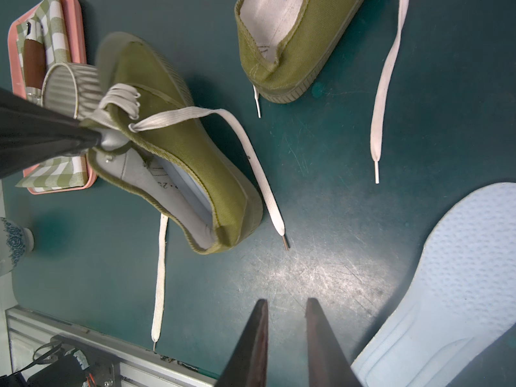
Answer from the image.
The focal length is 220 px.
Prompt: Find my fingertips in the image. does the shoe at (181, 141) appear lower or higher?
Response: Higher

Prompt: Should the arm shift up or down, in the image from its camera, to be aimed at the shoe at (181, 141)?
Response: Up

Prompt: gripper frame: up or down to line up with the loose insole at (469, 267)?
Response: Down

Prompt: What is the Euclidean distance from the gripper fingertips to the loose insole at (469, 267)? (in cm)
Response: 19.5cm

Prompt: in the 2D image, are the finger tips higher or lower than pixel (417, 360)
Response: Higher

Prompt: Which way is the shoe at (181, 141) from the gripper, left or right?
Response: Left

